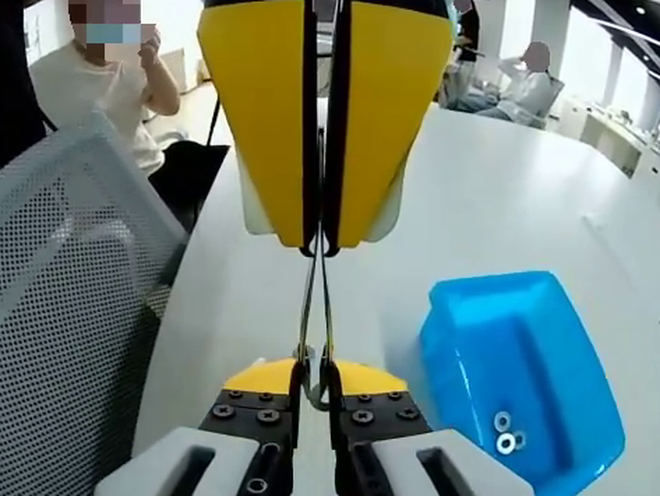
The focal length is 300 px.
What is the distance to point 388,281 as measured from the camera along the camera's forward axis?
25.2 centimetres

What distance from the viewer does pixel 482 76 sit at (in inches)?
102.52

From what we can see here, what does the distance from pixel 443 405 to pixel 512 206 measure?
312 mm

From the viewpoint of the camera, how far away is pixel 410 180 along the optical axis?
1.248 feet

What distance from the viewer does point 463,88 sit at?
6.605 ft

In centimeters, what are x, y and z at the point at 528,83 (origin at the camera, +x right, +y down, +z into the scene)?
(141.6, -112.1, 148.6)

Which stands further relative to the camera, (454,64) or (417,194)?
(454,64)

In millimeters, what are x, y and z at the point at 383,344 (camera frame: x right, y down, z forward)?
(39, 71, 207)

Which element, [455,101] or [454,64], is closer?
[454,64]

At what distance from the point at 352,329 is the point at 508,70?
97.75 inches

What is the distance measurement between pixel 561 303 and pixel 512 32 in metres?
4.415

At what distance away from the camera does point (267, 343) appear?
0.202m

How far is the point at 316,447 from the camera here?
150 mm

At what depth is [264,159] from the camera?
0.045 metres

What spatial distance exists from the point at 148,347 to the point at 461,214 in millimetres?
360

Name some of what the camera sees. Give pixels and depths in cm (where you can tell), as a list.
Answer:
- blue plastic container (497,334): 21.0 cm
- thin metal tweezers (306,308)

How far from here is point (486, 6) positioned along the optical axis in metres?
2.486

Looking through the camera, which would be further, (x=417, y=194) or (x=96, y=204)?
(x=417, y=194)
